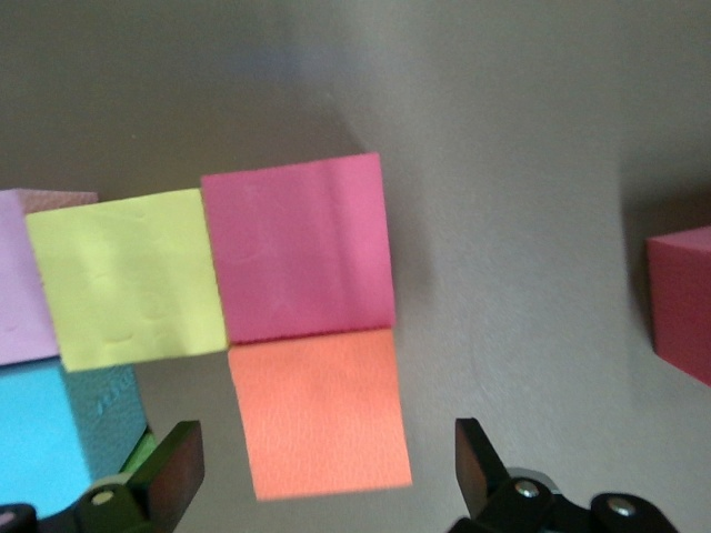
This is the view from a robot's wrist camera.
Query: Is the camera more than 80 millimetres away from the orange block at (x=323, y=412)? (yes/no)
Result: Yes.
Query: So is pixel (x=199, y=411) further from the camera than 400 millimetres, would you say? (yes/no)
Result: No.
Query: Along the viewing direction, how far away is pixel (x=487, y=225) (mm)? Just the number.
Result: 203
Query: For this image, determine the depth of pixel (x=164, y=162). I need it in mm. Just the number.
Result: 202
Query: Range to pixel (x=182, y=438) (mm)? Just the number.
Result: 133
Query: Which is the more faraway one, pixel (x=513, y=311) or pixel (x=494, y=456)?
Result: pixel (x=513, y=311)
